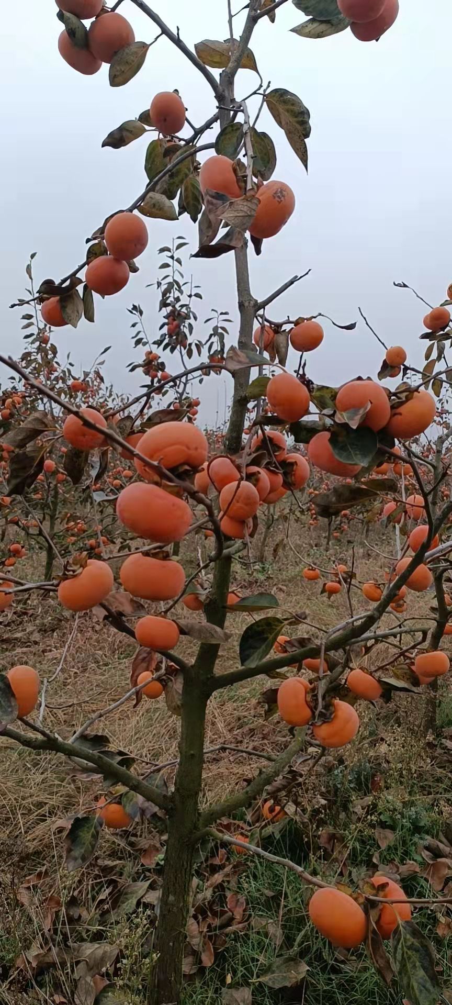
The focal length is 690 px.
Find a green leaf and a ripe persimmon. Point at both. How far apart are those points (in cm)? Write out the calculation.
Green leaf: at (290, 119), depth ≈ 85.7 cm
Ripe persimmon: at (153, 513), depth ≈ 63.5 cm
Gap in the image plane ≈ 50.5 cm
Depth gap = 85.7 − 63.5 = 22.2 cm
Distance = √(gap in the image plane² + depth gap²) = √(50.5² + 22.2²) = 55.2 cm
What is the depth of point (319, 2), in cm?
72.5
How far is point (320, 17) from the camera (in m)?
0.726
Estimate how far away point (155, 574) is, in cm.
71.2
